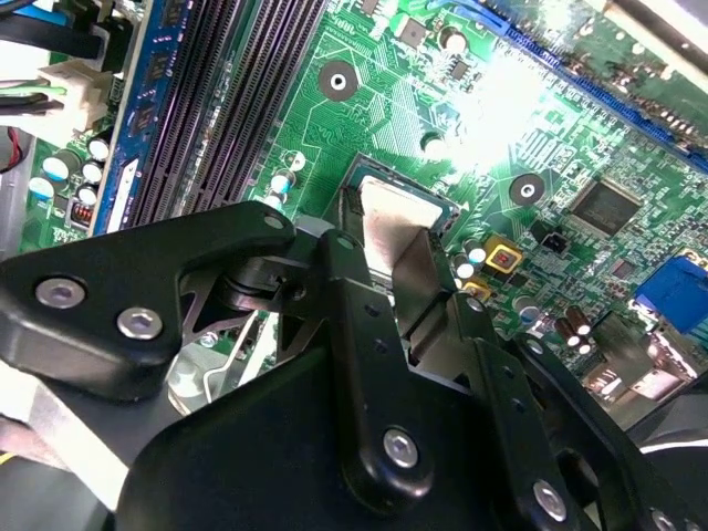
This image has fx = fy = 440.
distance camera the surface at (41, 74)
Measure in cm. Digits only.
11.2
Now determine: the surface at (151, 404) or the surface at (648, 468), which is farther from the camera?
surface at (648, 468)
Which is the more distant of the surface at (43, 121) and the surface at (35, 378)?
surface at (43, 121)
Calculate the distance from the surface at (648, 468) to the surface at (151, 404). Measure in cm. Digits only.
10.2
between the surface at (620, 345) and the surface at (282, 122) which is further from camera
surface at (620, 345)
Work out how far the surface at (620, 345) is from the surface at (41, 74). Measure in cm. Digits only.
21.1
